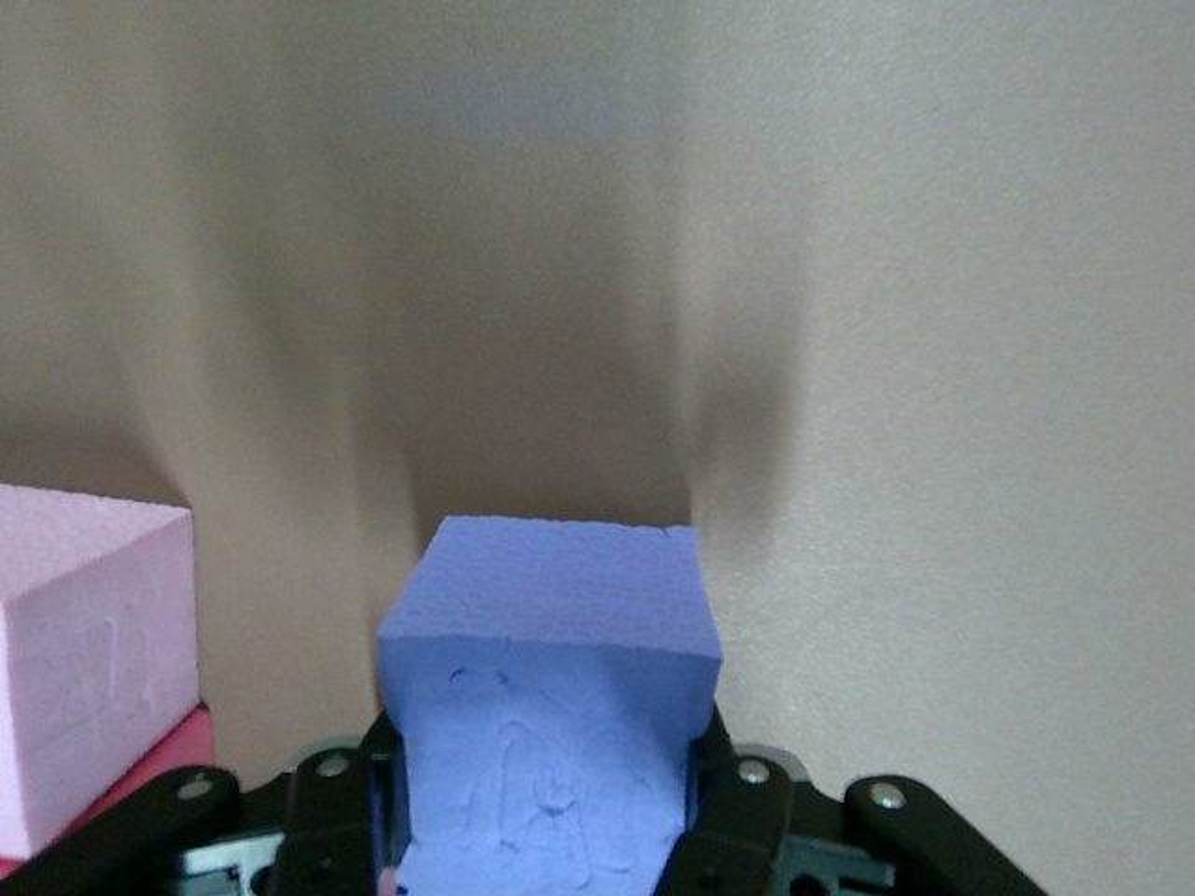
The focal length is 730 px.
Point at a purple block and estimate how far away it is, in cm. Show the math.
Location: (549, 652)
Endpoints: (387, 706), (712, 706)
Apparent size = 712 − 387 = 325 px
True size ≈ 5.5 cm
Depth = focal length × true size / apparent size = 730 × 5.5 / 325 = 12.4 cm
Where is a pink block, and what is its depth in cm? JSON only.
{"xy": [98, 570], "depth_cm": 16.4}
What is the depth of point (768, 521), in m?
0.18
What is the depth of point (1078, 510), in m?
0.17
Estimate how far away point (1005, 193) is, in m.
0.15
